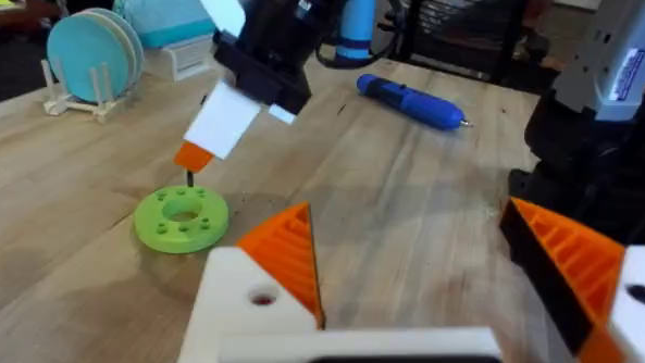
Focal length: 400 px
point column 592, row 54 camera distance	0.374 m
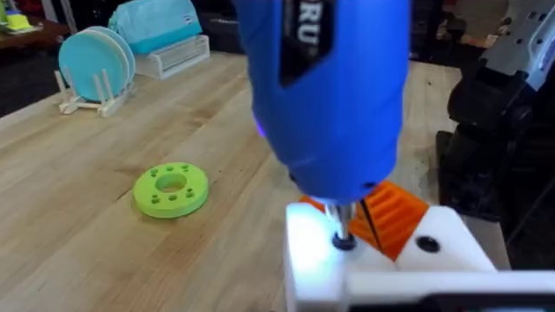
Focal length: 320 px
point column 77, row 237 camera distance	0.349 m
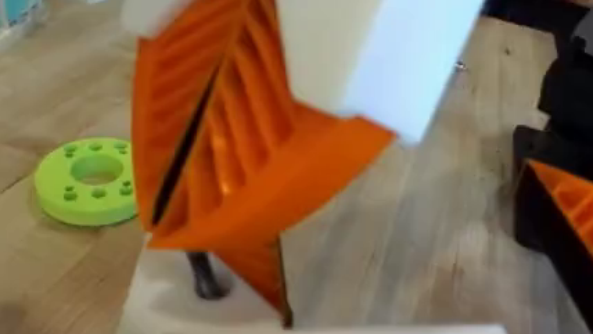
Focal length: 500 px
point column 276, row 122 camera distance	0.118 m
